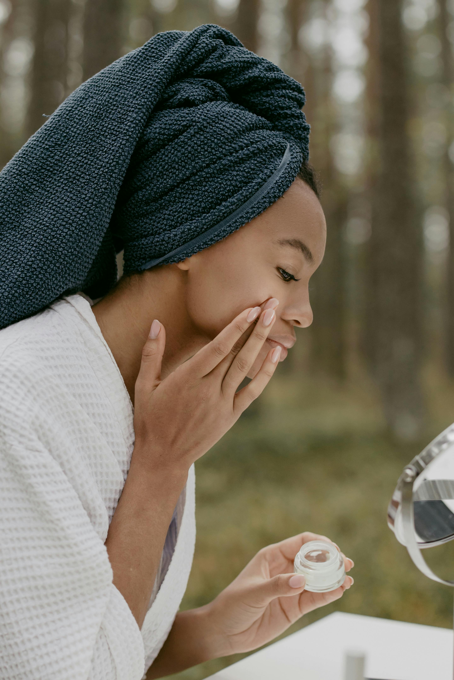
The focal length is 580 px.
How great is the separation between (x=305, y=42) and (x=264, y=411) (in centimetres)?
787

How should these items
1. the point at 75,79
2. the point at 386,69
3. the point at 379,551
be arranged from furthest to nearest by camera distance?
the point at 386,69, the point at 75,79, the point at 379,551

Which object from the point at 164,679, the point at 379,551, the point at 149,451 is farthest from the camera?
the point at 379,551

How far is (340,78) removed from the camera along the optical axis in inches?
461

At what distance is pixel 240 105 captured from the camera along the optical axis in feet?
4.23

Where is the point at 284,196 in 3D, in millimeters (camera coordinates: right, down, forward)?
(123, -308, 1246)

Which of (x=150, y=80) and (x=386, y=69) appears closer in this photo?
(x=150, y=80)

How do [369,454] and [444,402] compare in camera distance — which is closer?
[369,454]

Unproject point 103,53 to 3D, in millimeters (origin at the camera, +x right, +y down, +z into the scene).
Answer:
(-980, -2287, 4641)

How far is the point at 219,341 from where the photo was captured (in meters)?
1.13

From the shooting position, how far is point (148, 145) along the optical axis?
1.21 m

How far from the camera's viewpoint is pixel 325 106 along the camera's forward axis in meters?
8.50

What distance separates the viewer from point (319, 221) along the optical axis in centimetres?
128

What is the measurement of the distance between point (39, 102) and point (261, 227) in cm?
580

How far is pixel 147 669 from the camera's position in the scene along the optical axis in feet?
4.67

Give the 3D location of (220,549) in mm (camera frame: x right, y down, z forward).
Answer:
(-51, 1583, 4398)

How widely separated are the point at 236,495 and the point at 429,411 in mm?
4907

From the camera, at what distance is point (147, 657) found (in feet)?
4.46

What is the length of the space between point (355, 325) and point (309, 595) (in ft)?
70.5

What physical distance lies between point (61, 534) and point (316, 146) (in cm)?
836

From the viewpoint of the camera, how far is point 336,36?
11.4 metres

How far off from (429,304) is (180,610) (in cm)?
1932

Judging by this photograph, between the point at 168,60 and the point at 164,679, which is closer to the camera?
the point at 168,60
